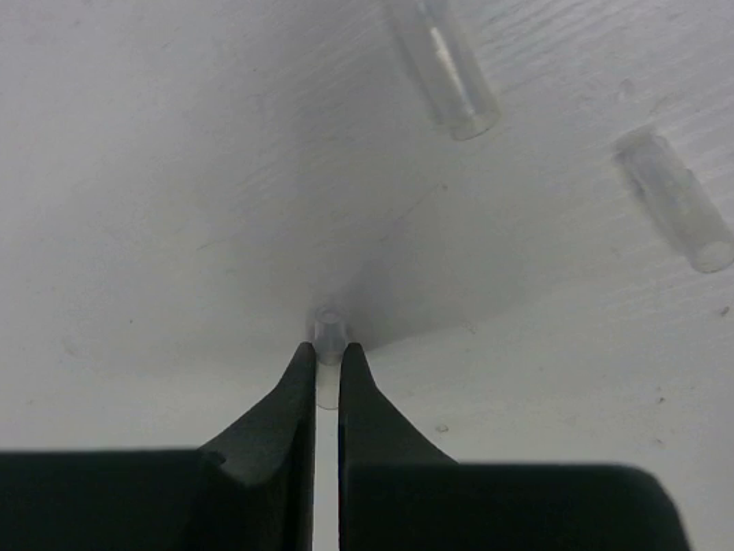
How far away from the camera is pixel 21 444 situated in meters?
0.208

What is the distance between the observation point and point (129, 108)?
11.1 centimetres

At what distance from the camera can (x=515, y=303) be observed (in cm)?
13.7

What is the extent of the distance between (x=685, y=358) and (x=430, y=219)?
0.083 meters

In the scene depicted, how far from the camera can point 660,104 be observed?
10.2 cm

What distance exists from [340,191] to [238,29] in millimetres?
38

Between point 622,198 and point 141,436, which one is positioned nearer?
point 622,198

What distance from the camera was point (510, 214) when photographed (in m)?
0.120

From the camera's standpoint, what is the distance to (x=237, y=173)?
0.390ft

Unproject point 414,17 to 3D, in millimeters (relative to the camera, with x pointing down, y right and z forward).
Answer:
(-46, 8, 95)

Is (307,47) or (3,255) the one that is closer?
(307,47)

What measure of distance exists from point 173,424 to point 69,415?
4.0 centimetres

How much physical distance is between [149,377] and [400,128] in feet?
0.385

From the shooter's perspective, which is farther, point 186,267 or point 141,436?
point 141,436

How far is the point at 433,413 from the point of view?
0.559 feet

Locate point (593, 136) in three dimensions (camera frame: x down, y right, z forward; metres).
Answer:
(-0.027, 0.045, 0.107)

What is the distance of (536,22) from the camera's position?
9.4cm
